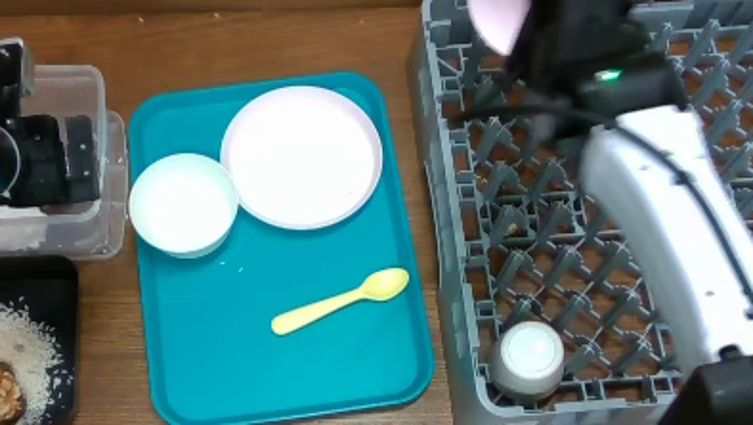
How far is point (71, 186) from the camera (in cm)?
69.5
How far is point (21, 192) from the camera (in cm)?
68.0
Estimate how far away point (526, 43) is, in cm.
73.5
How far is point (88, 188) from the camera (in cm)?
69.4
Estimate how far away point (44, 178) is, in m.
0.677
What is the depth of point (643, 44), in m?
0.706
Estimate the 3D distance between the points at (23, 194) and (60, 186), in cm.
3.0
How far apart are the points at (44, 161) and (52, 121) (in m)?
0.031
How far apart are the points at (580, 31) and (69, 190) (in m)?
0.399
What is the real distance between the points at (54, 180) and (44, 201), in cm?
2.0
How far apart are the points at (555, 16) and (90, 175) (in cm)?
36.8
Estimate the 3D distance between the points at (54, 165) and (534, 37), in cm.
40.8
